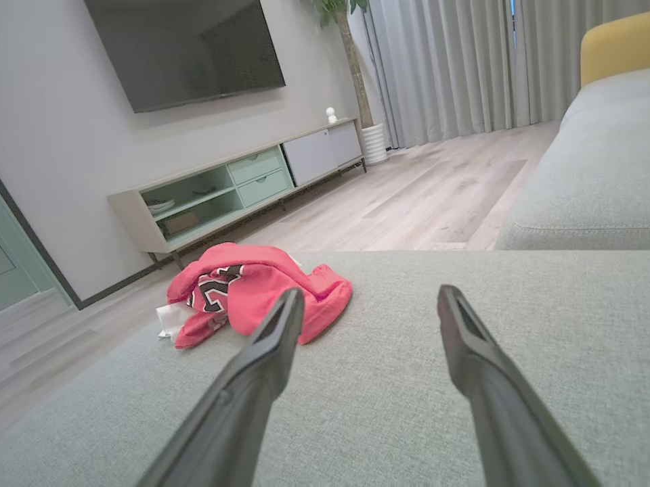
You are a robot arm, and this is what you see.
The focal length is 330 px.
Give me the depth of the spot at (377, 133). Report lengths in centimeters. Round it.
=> About 326 cm
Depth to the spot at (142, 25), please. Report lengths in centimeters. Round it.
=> About 204 cm
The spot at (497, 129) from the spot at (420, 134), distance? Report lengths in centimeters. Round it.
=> About 83 cm
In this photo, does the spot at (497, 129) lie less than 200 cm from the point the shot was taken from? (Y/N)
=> N
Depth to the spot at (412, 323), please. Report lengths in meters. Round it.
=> About 0.29 m
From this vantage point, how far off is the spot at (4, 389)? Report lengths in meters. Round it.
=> About 1.35 m
